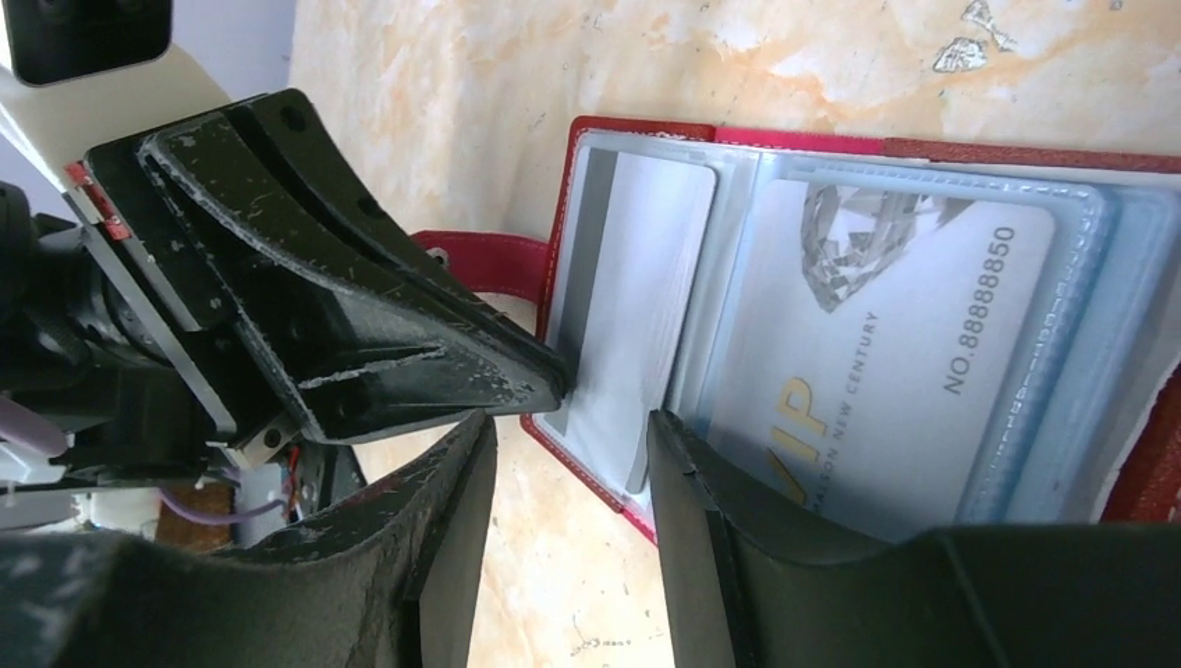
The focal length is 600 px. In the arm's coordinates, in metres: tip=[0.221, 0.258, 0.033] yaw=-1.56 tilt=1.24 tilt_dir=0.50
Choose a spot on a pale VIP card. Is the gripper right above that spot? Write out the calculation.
Pale VIP card: pixel (879, 376)
Going straight down, the gripper lands at: (628, 420)
Error right in the image ≈ 0.068 m
Error up in the image ≈ 0.008 m
Image right, in the arm's axes = (cos(yaw), sin(yaw)) = (cos(-1.56), sin(-1.56)) = (0.011, -1.000)
Image up, in the arm's axes = (-sin(yaw), cos(yaw)) = (1.000, 0.011)
Move = error right × image right + error up × image up = 0.068 × (0.011, -1.000) + 0.008 × (1.000, 0.011) = (0.009, -0.068) m
Target = tip + move = (0.221, 0.258) + (0.009, -0.068) = (0.230, 0.190) m
Length of the move = √(0.009² + (-0.068)²) = 0.069 m
Lined up (within 0.02 m)? 0.069 ≥ 0.02, so no
